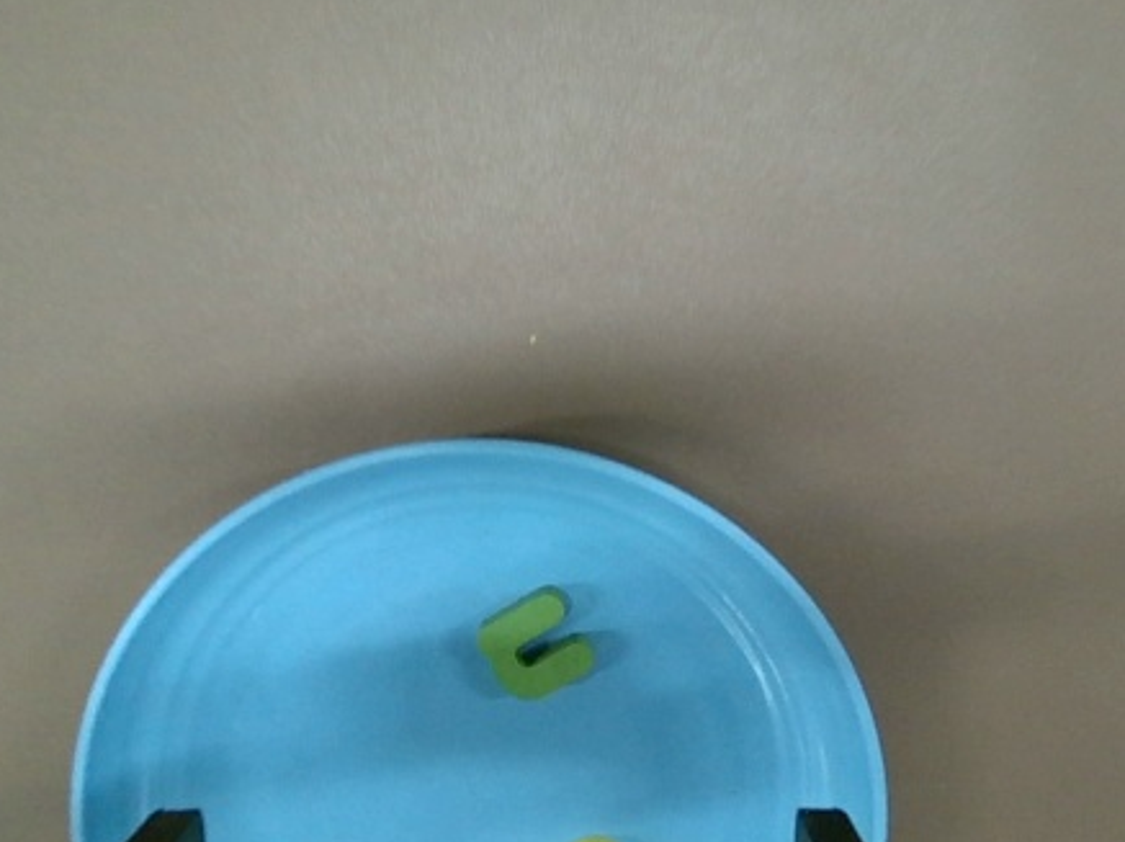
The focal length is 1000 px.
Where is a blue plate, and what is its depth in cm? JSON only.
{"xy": [297, 686], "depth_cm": 25.5}
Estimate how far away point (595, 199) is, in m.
0.240
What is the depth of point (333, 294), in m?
0.244
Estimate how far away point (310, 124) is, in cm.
23.7
